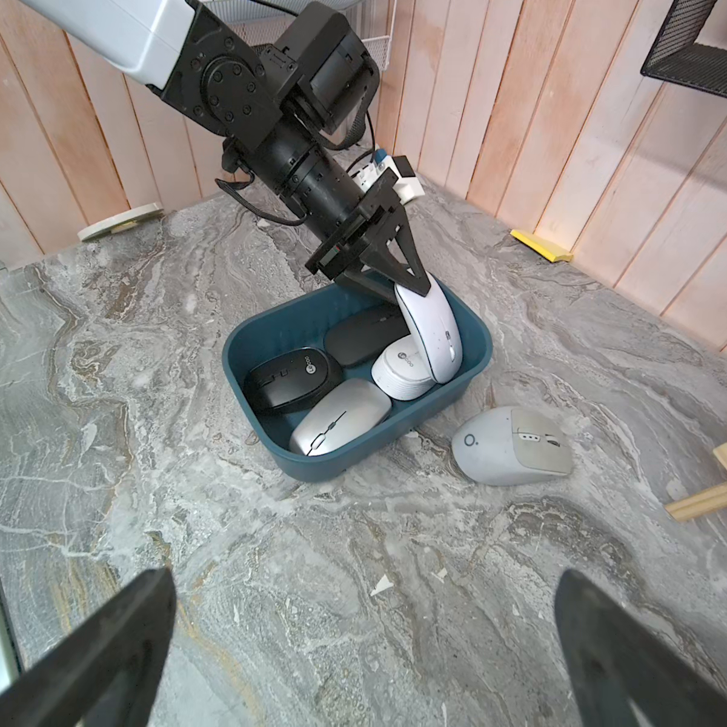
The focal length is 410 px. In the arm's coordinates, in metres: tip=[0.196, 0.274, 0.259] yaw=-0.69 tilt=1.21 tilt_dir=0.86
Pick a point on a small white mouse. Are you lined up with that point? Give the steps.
Small white mouse: pixel (398, 374)
Going straight down, the gripper lands at: (350, 700)
Error right in the picture ≈ 0.040 m
Error up in the picture ≈ 0.243 m
Picture right, in the arm's axes = (cos(yaw), sin(yaw)) = (cos(-0.69), sin(-0.69)) = (0.771, -0.637)
Picture up, in the arm's axes = (-sin(yaw), cos(yaw)) = (0.637, 0.771)
Move = error right · picture right + error up · picture up = 0.040 · (0.771, -0.637) + 0.243 · (0.637, 0.771) = (0.186, 0.162) m
New position = tip + move = (0.196, 0.274) + (0.186, 0.162) = (0.382, 0.436) m
Length of the move = √(0.186² + 0.162²) = 0.247 m
Lined up (within 0.02 m)? 0.247 ≥ 0.02, so no
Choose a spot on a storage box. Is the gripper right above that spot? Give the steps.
Storage box: pixel (316, 467)
Going straight down, the gripper lands at: (350, 700)
Error right in the picture ≈ -0.033 m
Error up in the picture ≈ 0.135 m
Picture right, in the arm's axes = (cos(yaw), sin(yaw)) = (cos(-0.69), sin(-0.69)) = (0.771, -0.637)
Picture up, in the arm's axes = (-sin(yaw), cos(yaw)) = (0.637, 0.771)
Move = error right · picture right + error up · picture up = -0.033 · (0.771, -0.637) + 0.135 · (0.637, 0.771) = (0.061, 0.125) m
New position = tip + move = (0.196, 0.274) + (0.061, 0.125) = (0.257, 0.399) m
Length of the move = √(0.061² + 0.125²) = 0.139 m
Lined up (within 0.02 m)? 0.139 ≥ 0.02, so no
